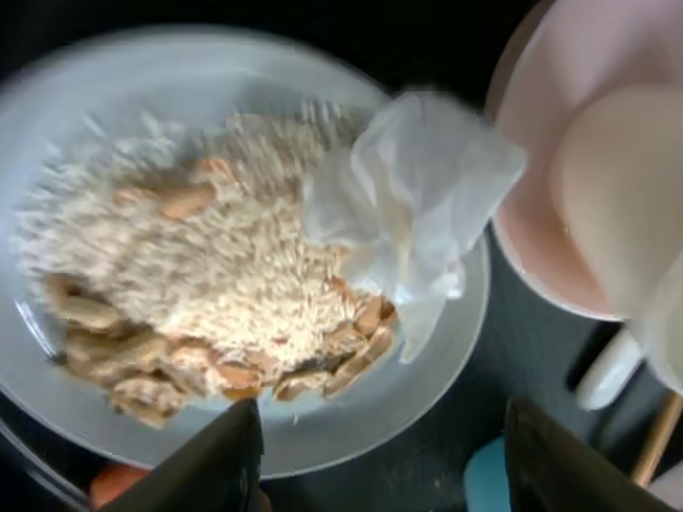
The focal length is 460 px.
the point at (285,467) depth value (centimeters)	21.7
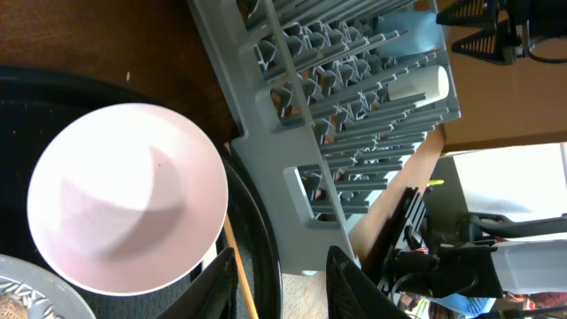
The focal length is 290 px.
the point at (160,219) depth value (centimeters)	23.0
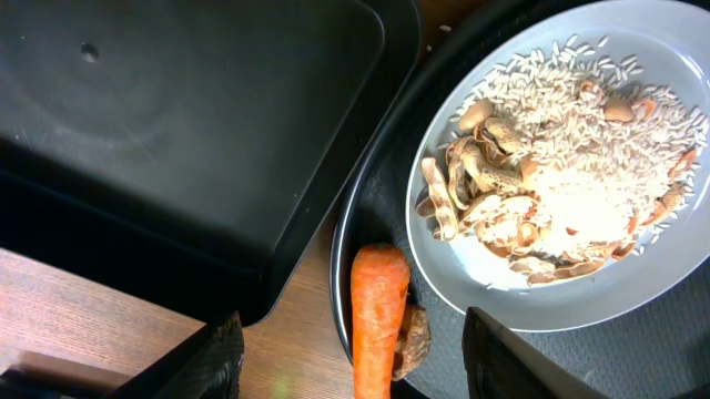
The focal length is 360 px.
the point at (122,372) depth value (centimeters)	26.3
